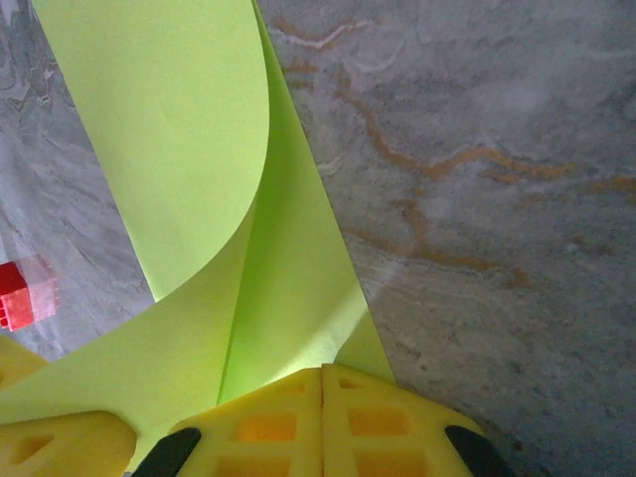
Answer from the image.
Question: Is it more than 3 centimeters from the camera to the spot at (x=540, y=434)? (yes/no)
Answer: yes

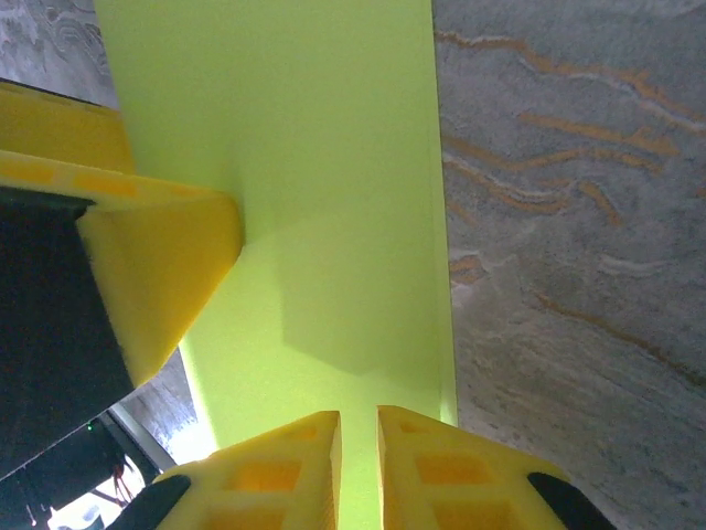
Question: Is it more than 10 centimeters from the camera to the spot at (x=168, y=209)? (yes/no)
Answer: no

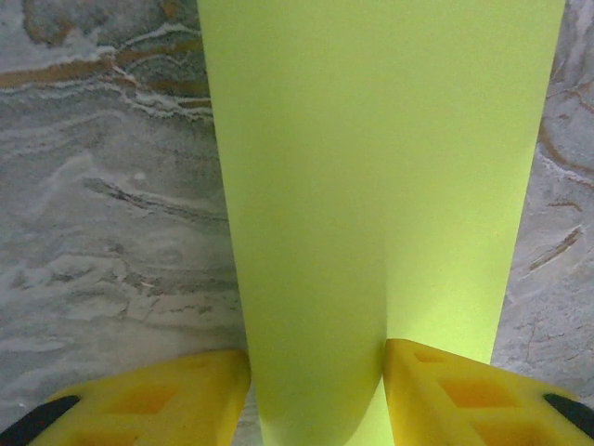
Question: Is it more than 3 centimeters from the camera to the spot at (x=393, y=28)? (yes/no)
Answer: yes

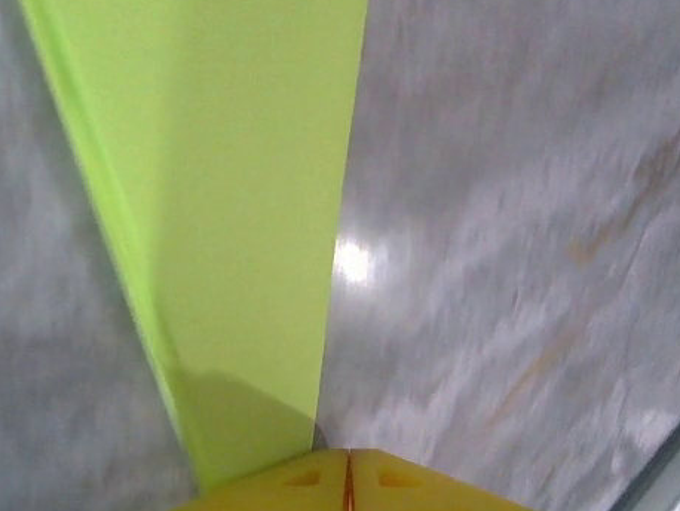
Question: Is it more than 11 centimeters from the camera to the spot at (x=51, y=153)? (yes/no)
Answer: no

